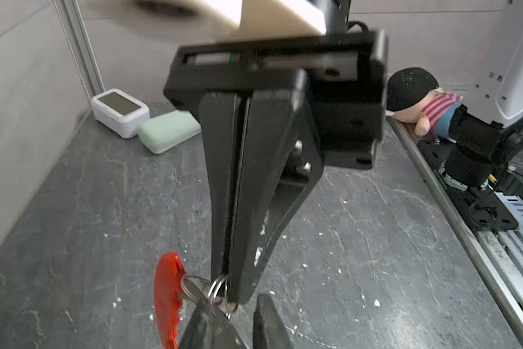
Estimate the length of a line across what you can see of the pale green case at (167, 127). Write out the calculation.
Actual size ≈ 6.8 cm
Opposite edges: (161, 115), (176, 144)
Size in pixels = √((176 - 161)² + (144 - 115)²) = 33 px
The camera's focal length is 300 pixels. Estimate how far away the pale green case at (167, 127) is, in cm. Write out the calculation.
Distance = focal length · actual size / size in pixels = 300 · 6.8 / 33 = 61.8 cm
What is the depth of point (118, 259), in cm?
44.3
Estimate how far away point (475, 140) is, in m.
0.45
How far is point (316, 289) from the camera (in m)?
0.40
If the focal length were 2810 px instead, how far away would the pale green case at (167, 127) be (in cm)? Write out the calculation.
Distance = focal length · actual size / size in pixels = 2810 · 6.8 / 33 = 579.0 cm
